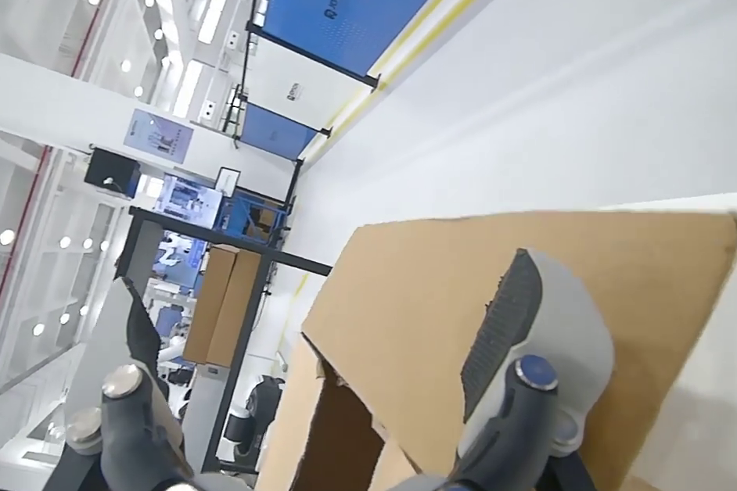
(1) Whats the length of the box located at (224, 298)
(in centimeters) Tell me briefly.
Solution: Somewhere around 27.9 centimetres.
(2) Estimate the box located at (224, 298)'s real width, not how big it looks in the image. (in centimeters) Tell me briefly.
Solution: Close to 12.0 centimetres.
